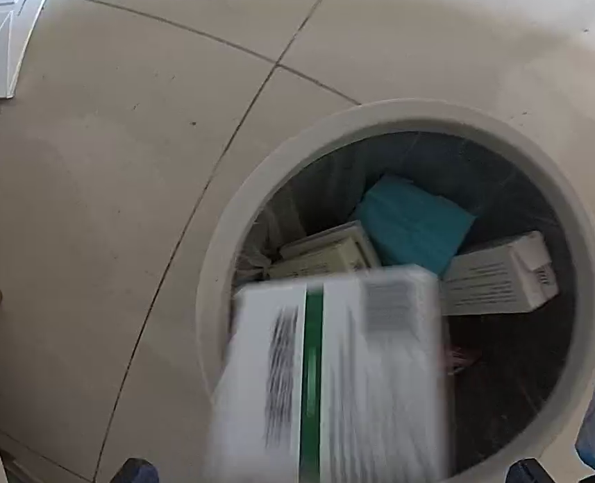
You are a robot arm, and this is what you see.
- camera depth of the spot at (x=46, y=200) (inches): 18
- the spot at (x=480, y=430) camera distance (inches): 10
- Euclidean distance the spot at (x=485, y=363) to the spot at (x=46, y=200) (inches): 20
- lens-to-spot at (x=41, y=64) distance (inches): 18
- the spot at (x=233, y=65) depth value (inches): 19
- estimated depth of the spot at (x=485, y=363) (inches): 12
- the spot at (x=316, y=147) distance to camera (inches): 9
